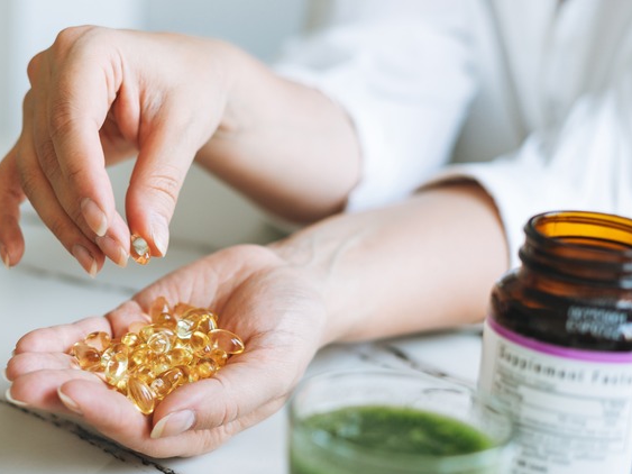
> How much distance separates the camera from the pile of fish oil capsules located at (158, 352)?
62.1 centimeters
